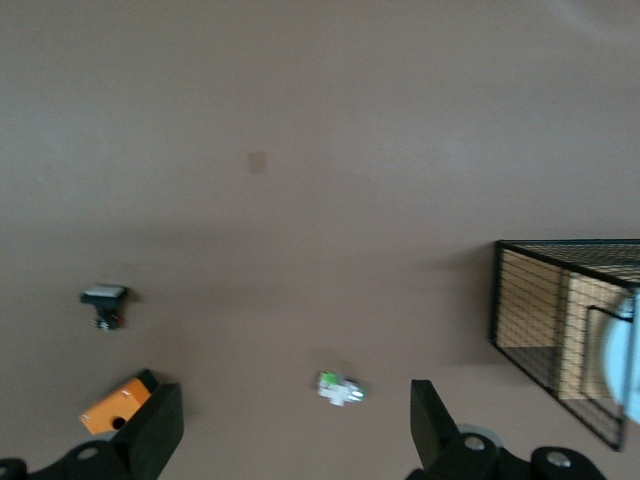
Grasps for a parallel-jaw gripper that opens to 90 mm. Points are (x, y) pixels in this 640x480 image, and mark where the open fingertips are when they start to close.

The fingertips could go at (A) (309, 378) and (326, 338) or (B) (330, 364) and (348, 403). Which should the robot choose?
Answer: B

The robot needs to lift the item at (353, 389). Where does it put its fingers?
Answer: [[331, 404], [347, 366]]

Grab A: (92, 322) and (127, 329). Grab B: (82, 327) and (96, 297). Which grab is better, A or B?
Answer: A

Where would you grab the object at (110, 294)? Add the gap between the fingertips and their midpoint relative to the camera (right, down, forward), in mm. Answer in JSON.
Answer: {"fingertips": [[104, 335], [107, 279]], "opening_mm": 84, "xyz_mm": [-312, 91, 553]}

